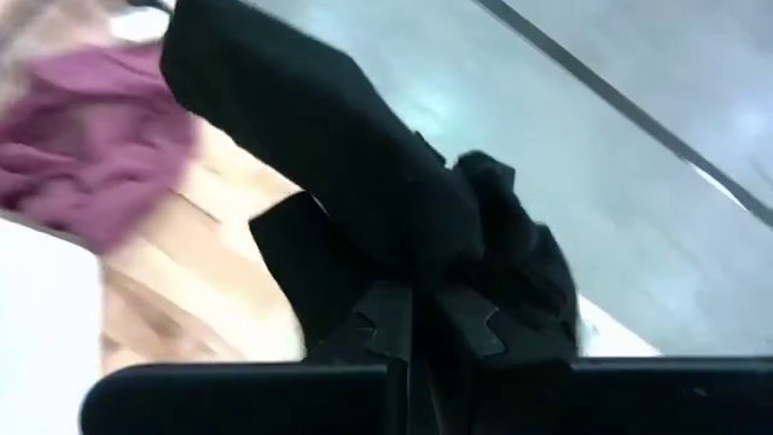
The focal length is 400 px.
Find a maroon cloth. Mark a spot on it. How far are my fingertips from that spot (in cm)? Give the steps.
Where the fingertips would meet: at (422, 284), depth: about 10.9 cm
Maroon cloth: at (98, 128), depth: about 36.9 cm
Ahead = object depth - fingertip depth = 36.9 - 10.9 = 26.0 cm
Right of the fingertips: about -28.2 cm
Down from the fingertips: about -10.2 cm
Total distance = sqrt(ahead^2 + right^2 + down^2) = sqrt(26.0^2 + (-28.2)^2 + (-10.2)^2) = 39.7 cm
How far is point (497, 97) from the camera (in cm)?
147.8
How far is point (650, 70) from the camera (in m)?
1.64
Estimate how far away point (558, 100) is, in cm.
152.7
